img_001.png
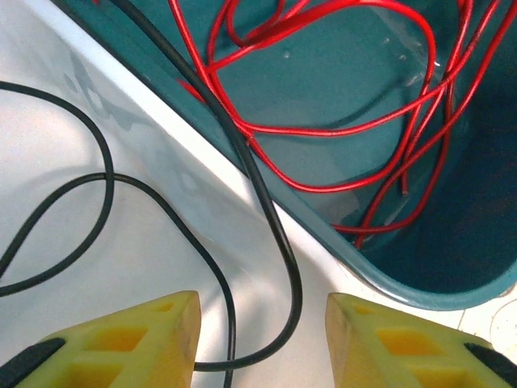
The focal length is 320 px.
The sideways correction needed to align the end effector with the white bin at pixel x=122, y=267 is 6.1 cm to the left.
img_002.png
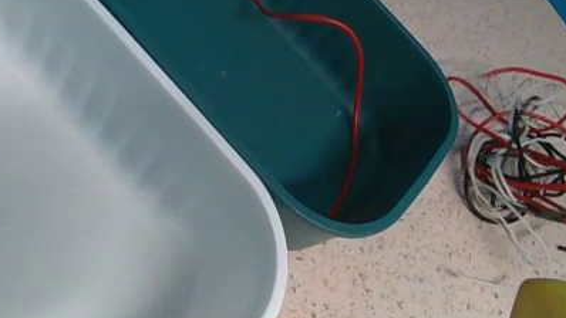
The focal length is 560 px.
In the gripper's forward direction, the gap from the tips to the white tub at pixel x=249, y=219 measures 12.3 cm.
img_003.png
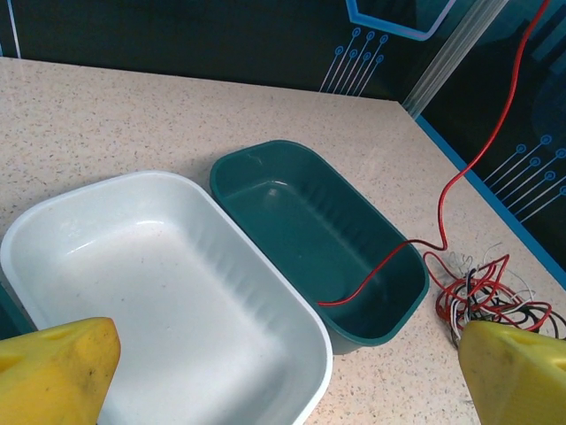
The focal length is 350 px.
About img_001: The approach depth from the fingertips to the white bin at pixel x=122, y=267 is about 3.7 cm.
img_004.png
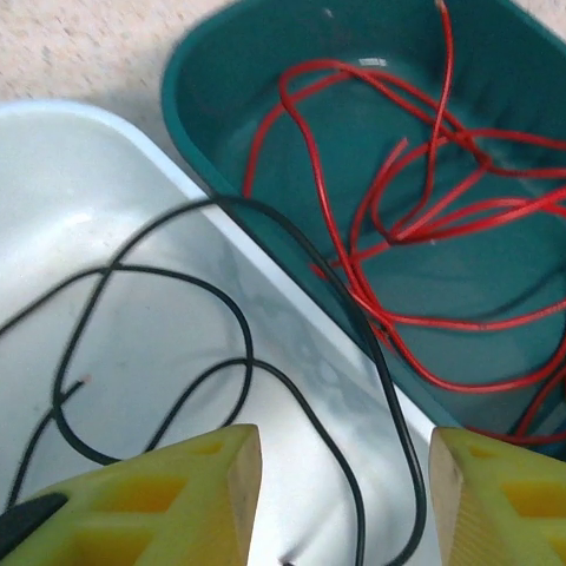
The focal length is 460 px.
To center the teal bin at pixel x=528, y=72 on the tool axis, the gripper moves 8.7 cm to the right and 6.3 cm up.
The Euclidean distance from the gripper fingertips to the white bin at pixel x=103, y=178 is 16.1 cm.
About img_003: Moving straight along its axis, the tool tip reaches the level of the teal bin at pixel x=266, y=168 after 34.8 cm.
